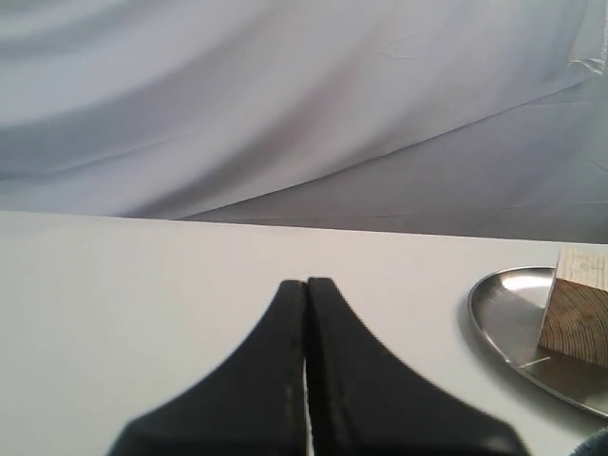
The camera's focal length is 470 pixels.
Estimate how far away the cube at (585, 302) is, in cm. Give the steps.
Actual size ≈ 11.0 cm
Opposite edges: (572, 357), (597, 253)
Size in the image = √((597 − 572)² + (357 − 253)²) = 107 px
Depth = focal length × actual size ÷ size in the image = 470 × 11.0 ÷ 107 = 48.3 cm
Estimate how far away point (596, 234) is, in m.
1.164
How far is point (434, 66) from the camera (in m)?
1.021
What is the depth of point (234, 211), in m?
1.147
